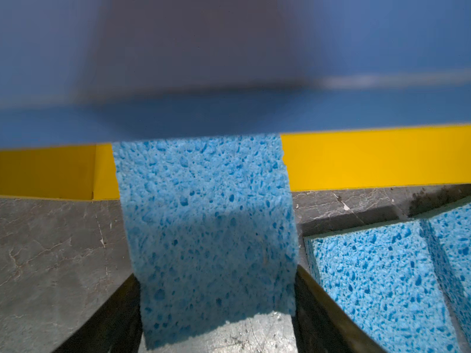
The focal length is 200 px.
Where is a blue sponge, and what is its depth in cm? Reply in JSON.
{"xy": [204, 191], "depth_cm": 7.5}
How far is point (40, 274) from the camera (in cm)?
15.4
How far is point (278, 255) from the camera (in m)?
0.078
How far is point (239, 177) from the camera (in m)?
0.077
